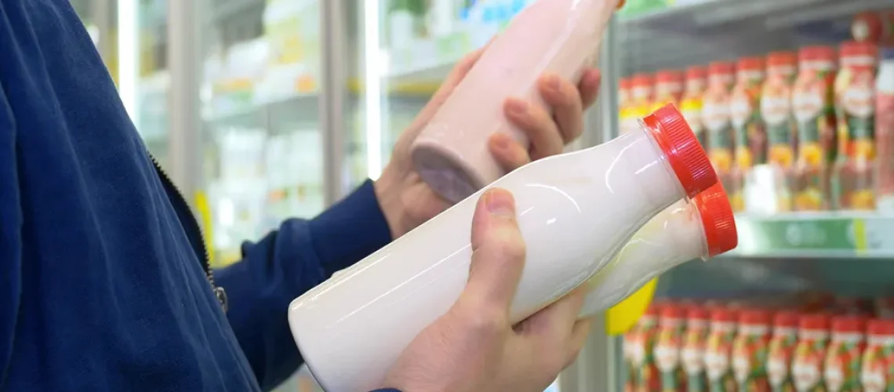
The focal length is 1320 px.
**Along whichever side is longest, how long is the red bottle cap at (681,149)? Round it. Spell it out.**
Four centimetres

**What is the distance between the camera and the white plastic milk bottle at (664,246)? Round it. Spell it out.**
Fifty-nine centimetres

